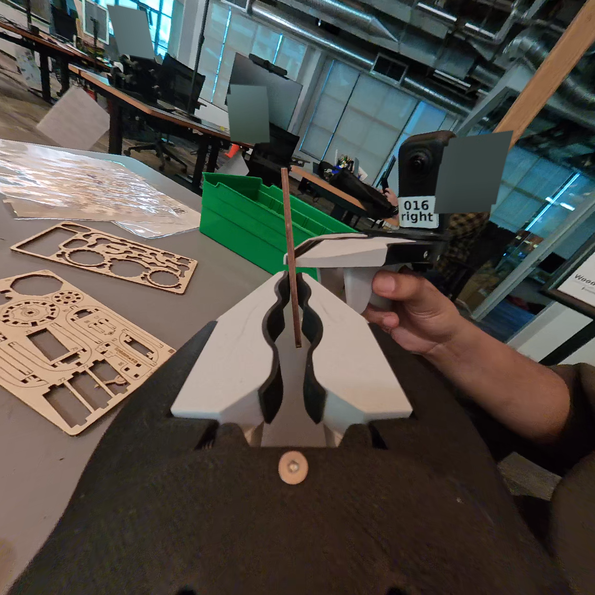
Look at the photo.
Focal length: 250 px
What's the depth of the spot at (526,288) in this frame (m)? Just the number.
4.11

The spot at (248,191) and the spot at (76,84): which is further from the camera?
spot at (76,84)

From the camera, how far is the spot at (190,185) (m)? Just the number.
2.87

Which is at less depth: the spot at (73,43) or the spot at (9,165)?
spot at (9,165)

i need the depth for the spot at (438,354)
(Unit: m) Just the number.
0.25

